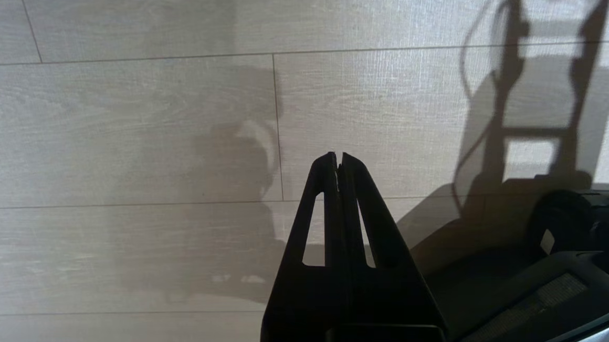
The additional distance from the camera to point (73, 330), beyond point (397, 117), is 14.0 centimeters.
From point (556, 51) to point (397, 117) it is 19.8 centimeters.
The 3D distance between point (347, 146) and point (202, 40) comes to 22.0 centimeters.
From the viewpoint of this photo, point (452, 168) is 45.5 centimeters away.
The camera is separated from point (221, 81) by 42.5 centimeters.
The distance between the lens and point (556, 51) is 40.0 centimeters.
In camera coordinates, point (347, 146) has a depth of 45.0 centimeters.
